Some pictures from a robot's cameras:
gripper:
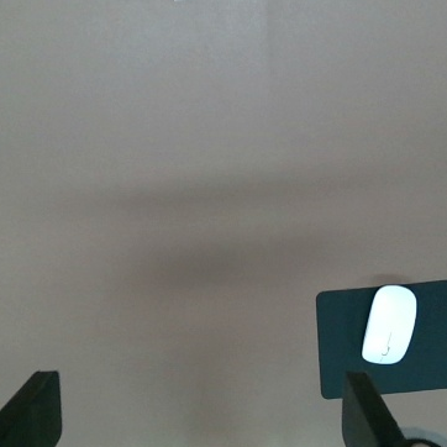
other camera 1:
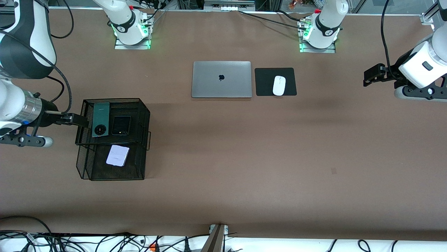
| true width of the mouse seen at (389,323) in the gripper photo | 2.4 inches |
